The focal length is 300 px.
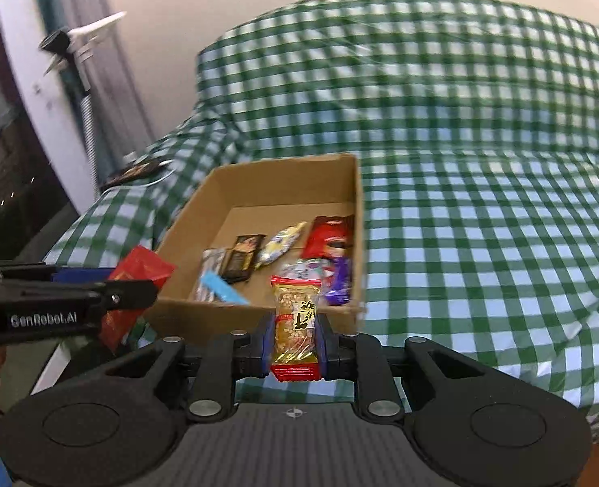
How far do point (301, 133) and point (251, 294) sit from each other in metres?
0.503

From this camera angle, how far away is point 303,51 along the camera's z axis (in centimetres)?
67.2

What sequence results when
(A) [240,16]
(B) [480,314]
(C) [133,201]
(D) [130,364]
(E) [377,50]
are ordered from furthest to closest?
(A) [240,16]
(E) [377,50]
(C) [133,201]
(B) [480,314]
(D) [130,364]

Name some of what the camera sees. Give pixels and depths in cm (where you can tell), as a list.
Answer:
- small clear peanut-candy packet [297, 325]
- cardboard box [281, 179]: 58.6 cm

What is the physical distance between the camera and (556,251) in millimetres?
404

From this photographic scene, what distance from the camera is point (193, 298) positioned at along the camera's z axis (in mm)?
462

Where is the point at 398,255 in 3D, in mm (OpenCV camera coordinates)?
(168, 20, 498)

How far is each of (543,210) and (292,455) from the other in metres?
0.688

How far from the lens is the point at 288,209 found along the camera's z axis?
23.88 inches

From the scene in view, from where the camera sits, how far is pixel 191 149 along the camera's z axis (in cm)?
68.2

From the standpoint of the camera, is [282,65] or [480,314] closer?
[480,314]

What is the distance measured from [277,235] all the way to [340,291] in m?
0.174

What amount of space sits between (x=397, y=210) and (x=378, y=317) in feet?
0.841

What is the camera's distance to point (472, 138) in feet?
2.179

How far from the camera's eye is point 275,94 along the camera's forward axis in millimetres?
744

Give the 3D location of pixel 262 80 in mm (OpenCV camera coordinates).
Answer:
(-97, -441, 733)

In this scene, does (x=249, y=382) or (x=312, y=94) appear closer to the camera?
(x=249, y=382)

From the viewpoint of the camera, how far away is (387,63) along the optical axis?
636 millimetres
